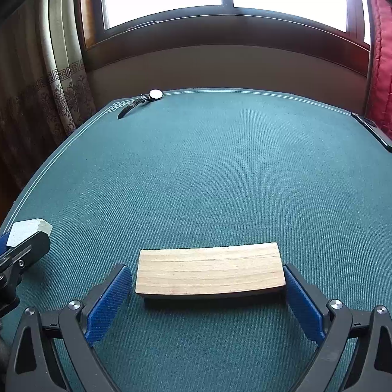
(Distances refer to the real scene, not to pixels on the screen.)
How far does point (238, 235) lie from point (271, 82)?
0.561 m

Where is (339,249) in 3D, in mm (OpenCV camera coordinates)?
(115, 40, 112)

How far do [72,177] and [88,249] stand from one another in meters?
0.135

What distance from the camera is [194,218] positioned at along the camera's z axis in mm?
148

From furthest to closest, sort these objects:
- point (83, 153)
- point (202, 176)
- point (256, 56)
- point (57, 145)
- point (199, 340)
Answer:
point (57, 145)
point (256, 56)
point (83, 153)
point (202, 176)
point (199, 340)

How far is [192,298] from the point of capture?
0.310 ft

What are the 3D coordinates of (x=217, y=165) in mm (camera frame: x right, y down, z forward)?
(21, -32, 191)

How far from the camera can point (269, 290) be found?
0.092 metres

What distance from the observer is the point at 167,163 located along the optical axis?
201mm

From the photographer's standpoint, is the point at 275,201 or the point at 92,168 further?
the point at 92,168

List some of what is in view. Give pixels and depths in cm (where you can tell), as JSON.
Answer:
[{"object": "light wooden block", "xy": [209, 268], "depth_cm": 10.2}, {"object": "red quilted fabric", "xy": [388, 66]}]

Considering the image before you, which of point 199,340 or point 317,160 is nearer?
point 199,340

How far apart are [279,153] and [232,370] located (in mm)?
211

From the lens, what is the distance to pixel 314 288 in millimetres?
71

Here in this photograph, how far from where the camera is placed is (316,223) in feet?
0.430

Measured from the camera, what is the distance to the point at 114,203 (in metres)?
0.171

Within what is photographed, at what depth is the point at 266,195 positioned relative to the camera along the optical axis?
0.157m

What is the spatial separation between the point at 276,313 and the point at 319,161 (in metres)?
0.176
